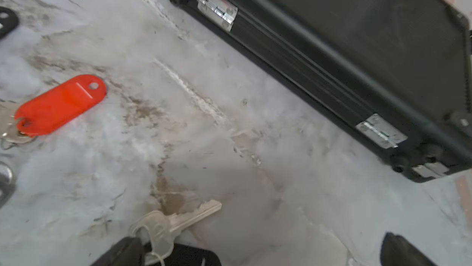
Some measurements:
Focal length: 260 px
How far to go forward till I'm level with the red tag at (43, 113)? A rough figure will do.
about 7 cm
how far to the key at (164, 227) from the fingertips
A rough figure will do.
about 8 cm
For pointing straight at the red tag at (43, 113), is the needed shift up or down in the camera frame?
up
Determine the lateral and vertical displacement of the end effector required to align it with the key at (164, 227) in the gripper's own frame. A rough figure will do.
6 cm to the left; 4 cm down
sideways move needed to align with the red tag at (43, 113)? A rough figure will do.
13 cm to the left
